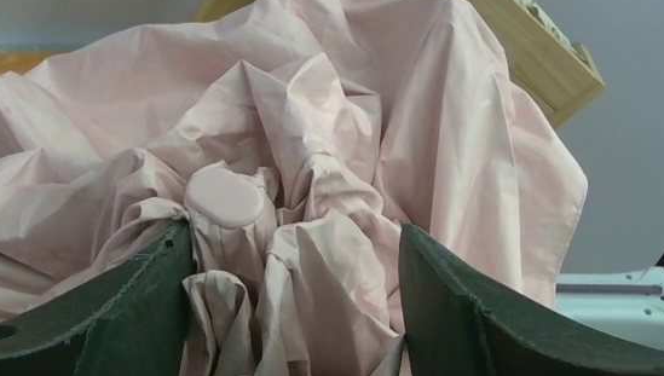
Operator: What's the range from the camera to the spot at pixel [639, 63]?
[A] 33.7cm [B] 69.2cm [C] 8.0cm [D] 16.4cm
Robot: [B] 69.2cm
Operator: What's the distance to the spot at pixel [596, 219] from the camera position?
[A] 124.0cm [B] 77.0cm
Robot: [B] 77.0cm
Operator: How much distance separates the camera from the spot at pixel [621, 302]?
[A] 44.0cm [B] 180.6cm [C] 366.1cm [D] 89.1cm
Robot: [A] 44.0cm
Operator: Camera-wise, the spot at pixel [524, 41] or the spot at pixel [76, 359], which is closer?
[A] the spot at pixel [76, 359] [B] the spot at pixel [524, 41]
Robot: [A] the spot at pixel [76, 359]
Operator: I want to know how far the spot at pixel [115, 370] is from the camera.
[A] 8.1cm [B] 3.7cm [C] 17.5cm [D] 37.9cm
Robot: [A] 8.1cm
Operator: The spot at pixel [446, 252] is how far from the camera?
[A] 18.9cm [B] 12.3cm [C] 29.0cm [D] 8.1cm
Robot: [B] 12.3cm
